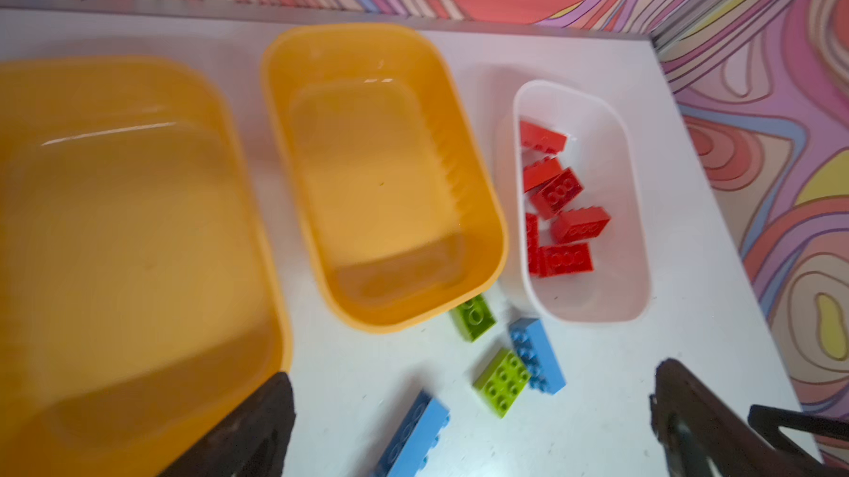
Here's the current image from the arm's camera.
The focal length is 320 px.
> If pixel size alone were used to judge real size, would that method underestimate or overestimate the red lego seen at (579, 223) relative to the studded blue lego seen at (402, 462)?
underestimate
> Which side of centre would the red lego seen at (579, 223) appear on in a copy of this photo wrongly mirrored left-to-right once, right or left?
left
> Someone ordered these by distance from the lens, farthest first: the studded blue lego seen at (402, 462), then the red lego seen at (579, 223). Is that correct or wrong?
wrong
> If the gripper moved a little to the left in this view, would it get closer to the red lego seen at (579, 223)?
no
